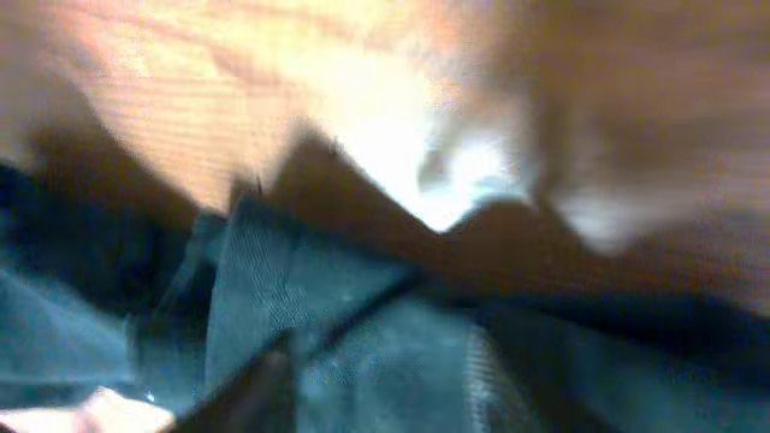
The garment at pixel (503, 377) within 7 centimetres of the fingers' ends? Answer yes or no.
Answer:
yes
